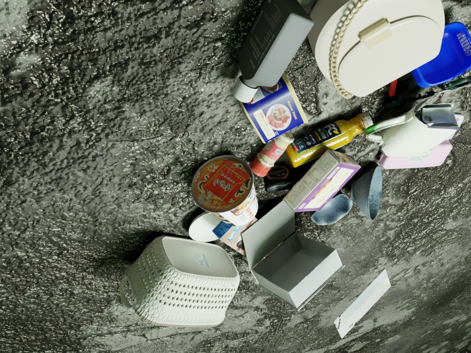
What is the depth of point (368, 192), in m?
1.082
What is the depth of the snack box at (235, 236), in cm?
103.4
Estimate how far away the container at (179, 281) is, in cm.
101.6
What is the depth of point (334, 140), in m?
0.907
